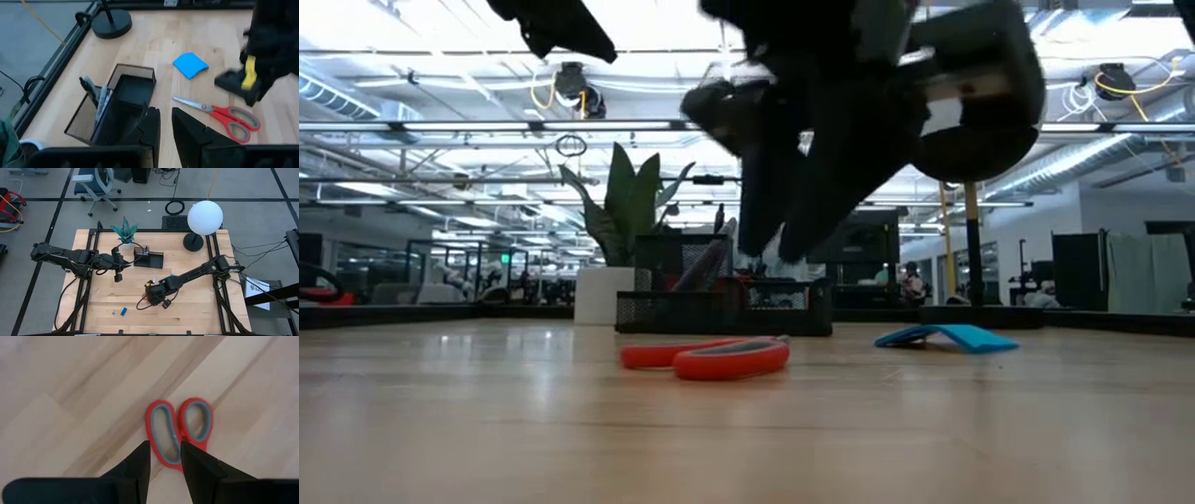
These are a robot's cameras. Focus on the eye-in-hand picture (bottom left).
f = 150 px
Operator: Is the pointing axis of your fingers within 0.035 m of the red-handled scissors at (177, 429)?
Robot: Yep
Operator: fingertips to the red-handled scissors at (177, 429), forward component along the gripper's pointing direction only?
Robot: It's 0.046 m.
